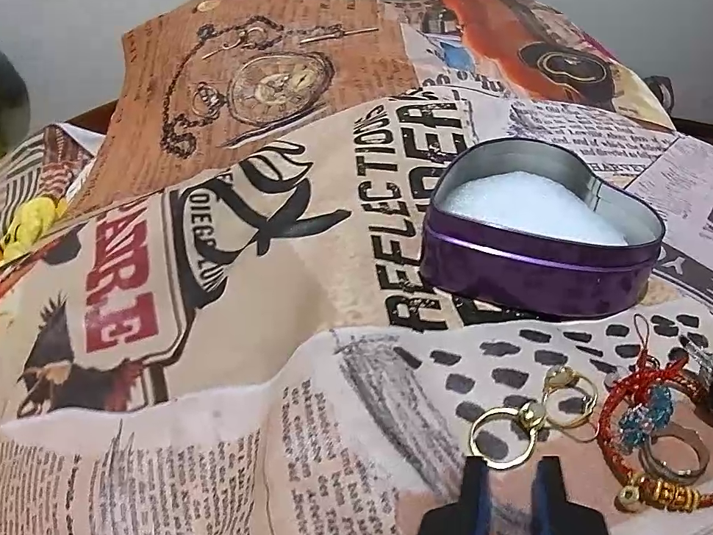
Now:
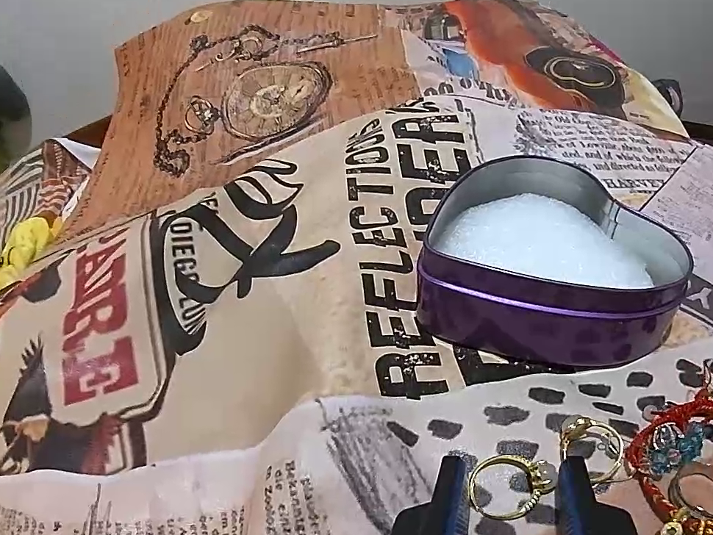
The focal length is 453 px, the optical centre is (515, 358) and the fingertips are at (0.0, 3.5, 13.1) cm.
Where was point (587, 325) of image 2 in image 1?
[572, 282]
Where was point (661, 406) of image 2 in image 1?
[637, 356]
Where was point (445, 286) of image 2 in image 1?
[448, 240]
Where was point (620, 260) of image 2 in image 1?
[602, 229]
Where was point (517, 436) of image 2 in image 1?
[509, 366]
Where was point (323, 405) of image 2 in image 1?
[336, 334]
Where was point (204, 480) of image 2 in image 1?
[223, 410]
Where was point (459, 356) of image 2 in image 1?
[458, 303]
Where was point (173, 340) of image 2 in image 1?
[192, 296]
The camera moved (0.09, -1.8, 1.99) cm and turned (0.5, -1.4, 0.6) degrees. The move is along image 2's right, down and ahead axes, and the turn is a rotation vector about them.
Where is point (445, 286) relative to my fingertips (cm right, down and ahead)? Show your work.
Match in image 1: (448, 240)
Lens distortion: small
Without the rotation = (448, 240) rotated by (-0.5, 1.4, -0.6) degrees = (458, 245)
Shift in y = 245 - 286 = -41 px
Pixels from centre = 245 - 358 = -113 px
Depth = (focal length * move down - pixels from centre * move ahead) / shift = (453 * (-1.8) - (-113) * 1.99) / (-41) = (-815.4 - (-224.87)) / (-41) = -590.53 / (-41) = 14.4 cm
Right of the camera = (x - centre x) * depth / focal length = (445 - 515) * 14.4 / 453 = -2.2 cm
Down from the camera = (y - centre y) * depth / focal length = (286 - 358) * 14.4 / 453 = -2.3 cm
Offset = (right, down, depth) - fingertips = (-2.2, -2.3, 14.4) - (0.0, 3.5, 13.1) = (-2.2, -5.8, 1.3) cm
Between the fingers? no
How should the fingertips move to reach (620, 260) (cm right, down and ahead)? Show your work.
Match in image 1: (602, 229)
Lens distortion: too large to triangulate
Depth by eye: about 17.4 cm
Right of the camera: about 4.2 cm
Down from the camera: about -3.9 cm
Offset = (right, down, depth) - fingertips = (4.2, -3.9, 17.4) - (0.0, 3.5, 13.1) = (4.2, -7.4, 4.3) cm
Between the fingers? no
